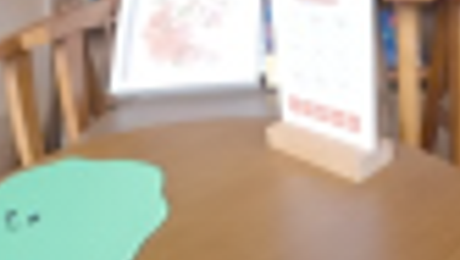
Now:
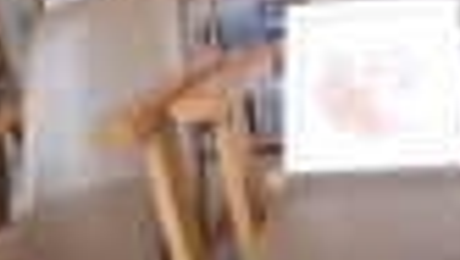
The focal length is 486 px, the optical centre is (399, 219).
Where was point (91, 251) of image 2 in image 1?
out of view
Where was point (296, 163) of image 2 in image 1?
[119, 85]
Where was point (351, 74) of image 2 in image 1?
[172, 14]
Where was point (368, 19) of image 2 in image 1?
out of view
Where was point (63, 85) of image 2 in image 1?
out of view
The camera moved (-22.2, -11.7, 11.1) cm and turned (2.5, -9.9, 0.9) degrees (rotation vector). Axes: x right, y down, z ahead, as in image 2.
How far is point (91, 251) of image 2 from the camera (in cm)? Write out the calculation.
Same point in image 1: out of view, so can't triangulate
Estimated depth ≈ 65.0 cm
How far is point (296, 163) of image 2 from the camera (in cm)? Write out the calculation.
Same point in image 1: (119, 85)
Lens distortion: too large to triangulate
Estimated depth ≈ 75.8 cm
